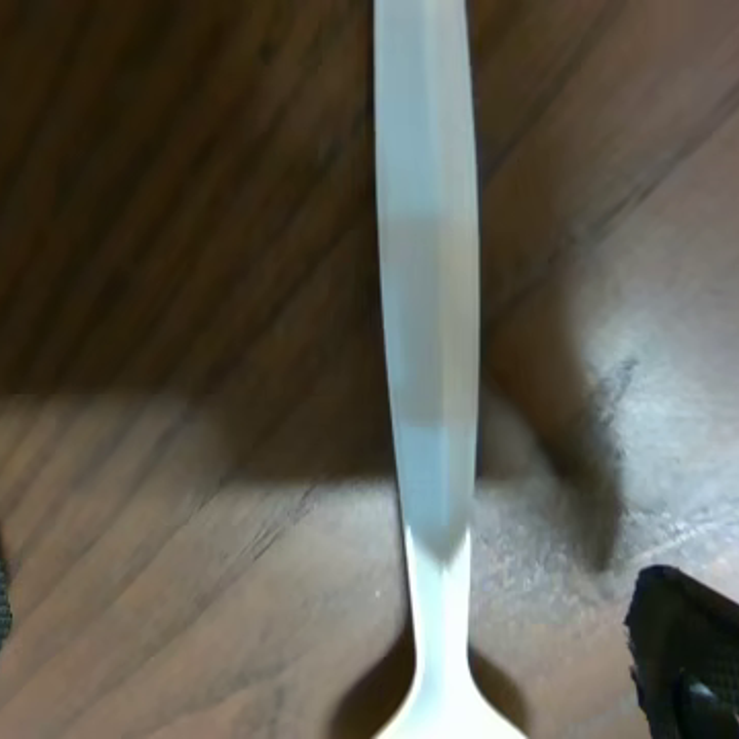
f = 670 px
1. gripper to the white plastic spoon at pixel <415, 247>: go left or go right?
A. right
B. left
A. right
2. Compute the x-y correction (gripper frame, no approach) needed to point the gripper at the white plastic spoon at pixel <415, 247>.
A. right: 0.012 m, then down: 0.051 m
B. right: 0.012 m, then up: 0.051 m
B. right: 0.012 m, then up: 0.051 m
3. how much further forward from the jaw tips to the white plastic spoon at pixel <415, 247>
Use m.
0.005 m
